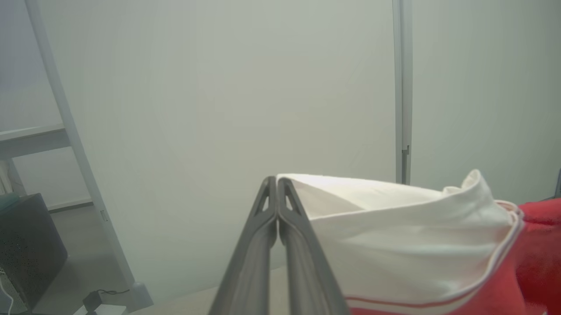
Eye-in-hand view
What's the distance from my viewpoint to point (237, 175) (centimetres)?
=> 65.3 centimetres.
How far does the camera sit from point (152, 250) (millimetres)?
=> 651 millimetres.
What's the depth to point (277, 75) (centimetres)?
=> Point (277, 75) sits about 61.1 centimetres away.
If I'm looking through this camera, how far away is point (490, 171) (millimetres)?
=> 885 millimetres from the camera.
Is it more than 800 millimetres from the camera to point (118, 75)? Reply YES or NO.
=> NO
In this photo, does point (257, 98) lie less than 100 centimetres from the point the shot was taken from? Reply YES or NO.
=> YES
